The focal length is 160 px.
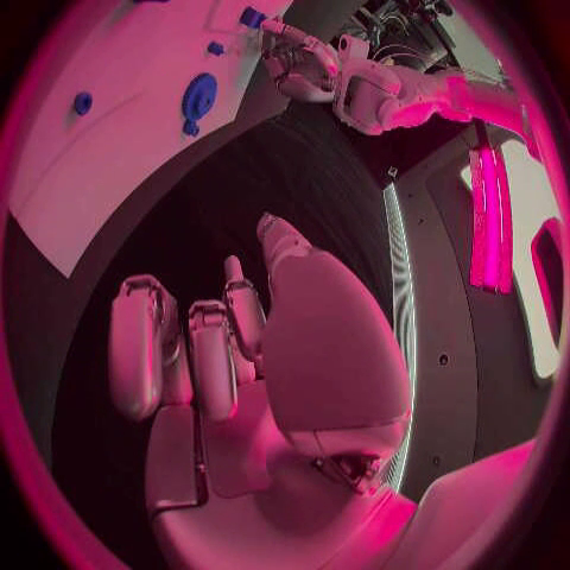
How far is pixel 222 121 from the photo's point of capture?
0.814 feet

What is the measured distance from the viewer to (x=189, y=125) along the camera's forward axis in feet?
0.55

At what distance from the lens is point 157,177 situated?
7.65 inches

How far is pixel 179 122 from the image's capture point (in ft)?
0.51

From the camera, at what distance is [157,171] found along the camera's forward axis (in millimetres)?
188

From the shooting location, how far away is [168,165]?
0.20 meters

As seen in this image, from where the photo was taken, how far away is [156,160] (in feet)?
0.52
